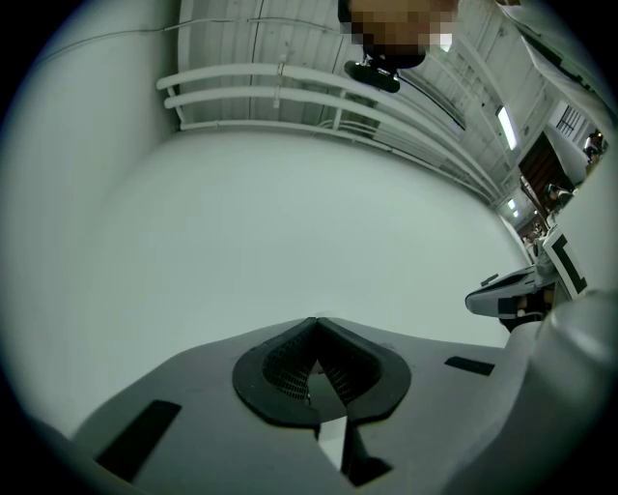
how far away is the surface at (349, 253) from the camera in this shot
33.5 inches.
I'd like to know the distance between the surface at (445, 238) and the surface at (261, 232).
63.0 inches.
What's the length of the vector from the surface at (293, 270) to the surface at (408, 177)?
54.4 inches.
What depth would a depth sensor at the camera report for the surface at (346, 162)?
40.5 inches.
